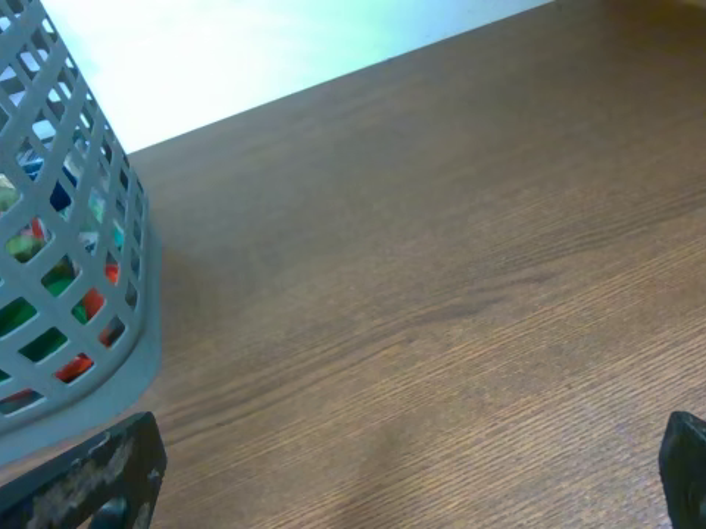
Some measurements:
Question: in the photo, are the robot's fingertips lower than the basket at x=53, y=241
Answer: yes

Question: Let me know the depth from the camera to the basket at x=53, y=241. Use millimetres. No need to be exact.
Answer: roughly 223 mm

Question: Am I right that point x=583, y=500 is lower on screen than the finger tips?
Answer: yes

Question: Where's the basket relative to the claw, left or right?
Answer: left

